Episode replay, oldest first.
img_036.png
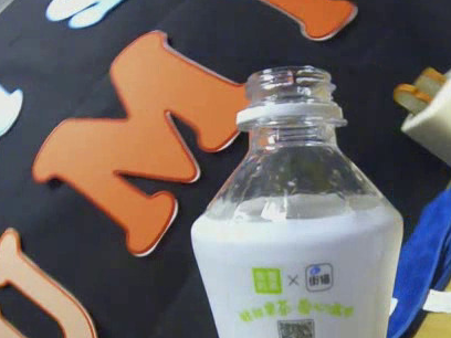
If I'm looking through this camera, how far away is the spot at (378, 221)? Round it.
about 8cm

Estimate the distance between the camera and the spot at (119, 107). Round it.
about 62cm

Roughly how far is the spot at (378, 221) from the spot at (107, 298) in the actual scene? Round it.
about 55cm

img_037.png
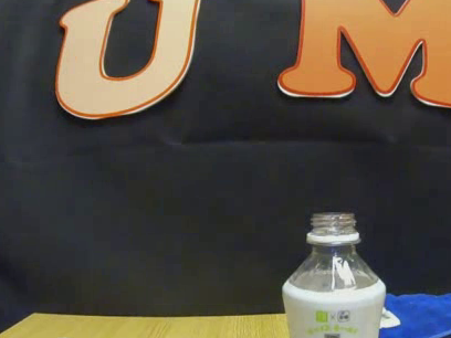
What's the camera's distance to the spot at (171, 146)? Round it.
about 53cm

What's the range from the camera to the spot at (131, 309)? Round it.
about 54cm

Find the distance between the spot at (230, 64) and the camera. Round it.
about 52cm

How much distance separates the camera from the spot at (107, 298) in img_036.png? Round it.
about 52cm

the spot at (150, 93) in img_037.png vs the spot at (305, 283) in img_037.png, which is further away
the spot at (150, 93) in img_037.png

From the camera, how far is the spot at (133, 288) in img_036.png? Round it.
about 53cm

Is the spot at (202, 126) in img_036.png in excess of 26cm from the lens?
yes

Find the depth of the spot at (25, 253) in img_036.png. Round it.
about 56cm

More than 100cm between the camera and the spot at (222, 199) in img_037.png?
no

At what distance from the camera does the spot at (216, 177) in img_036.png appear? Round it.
about 57cm

